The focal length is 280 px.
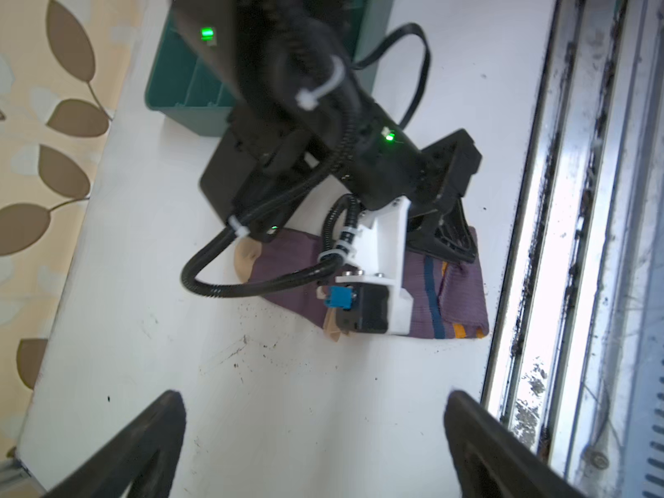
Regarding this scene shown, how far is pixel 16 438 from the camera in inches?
19.99

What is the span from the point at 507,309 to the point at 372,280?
0.15 meters

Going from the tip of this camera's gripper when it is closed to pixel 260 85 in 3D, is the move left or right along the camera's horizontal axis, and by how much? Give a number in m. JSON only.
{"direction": "left", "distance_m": 0.027}

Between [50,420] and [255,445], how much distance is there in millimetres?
437

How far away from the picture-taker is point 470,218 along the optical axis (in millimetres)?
286

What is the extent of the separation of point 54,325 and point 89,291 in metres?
0.12

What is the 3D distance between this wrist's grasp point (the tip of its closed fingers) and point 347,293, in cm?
9.9

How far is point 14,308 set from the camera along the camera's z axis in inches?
18.60

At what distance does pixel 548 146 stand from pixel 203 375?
1.510 ft

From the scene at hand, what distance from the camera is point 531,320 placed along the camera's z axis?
10.04 inches

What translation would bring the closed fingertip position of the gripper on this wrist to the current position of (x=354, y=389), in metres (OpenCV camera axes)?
(0.029, 0.089, 0.204)

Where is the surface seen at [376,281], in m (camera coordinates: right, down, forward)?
(0.030, 0.021, 0.191)

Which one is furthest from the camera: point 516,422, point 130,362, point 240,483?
point 130,362

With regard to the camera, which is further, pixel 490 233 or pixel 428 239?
pixel 490 233

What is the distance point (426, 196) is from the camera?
7.57 inches

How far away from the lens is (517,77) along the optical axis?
0.954ft

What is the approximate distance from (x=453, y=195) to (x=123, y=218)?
0.54 m

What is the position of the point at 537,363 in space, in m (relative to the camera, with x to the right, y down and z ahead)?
(0.176, 0.092, 0.249)

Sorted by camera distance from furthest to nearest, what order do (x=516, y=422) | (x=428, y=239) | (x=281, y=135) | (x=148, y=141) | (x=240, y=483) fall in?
(x=148, y=141) > (x=240, y=483) > (x=516, y=422) > (x=428, y=239) > (x=281, y=135)

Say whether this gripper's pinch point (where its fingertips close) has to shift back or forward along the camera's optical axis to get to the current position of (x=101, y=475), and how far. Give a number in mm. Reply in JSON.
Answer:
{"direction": "back", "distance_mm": 36}

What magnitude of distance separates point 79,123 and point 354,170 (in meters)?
0.63

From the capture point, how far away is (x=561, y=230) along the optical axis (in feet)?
0.85

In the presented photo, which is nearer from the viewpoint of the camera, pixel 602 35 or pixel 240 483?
pixel 602 35

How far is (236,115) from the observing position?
17.2 centimetres

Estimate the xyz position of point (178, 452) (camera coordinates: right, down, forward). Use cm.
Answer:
(-5.1, 6.3, 8.9)

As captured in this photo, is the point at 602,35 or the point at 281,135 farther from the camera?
the point at 602,35

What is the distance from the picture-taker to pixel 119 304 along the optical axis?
1.456 ft
